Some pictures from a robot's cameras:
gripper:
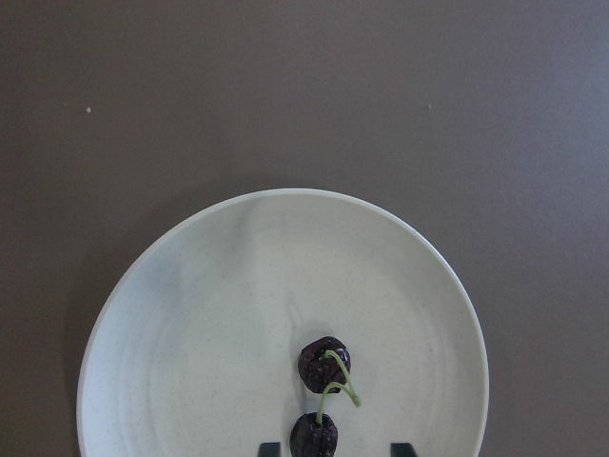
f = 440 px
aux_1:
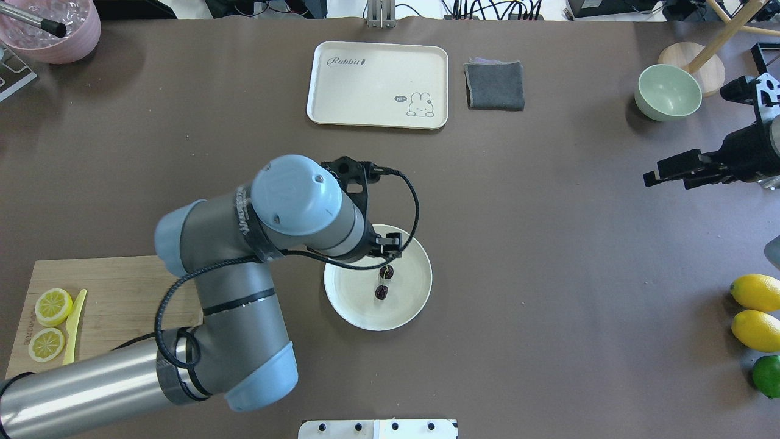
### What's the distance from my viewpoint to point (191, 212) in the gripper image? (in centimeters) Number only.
23

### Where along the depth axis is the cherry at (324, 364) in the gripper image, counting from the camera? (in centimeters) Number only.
23

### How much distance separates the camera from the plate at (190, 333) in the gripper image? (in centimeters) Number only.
22

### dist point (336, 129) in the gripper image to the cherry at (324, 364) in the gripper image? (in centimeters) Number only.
13

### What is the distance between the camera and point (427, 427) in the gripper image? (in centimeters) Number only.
24

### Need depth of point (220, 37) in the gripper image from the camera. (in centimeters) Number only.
24

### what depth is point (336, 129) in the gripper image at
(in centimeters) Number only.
25

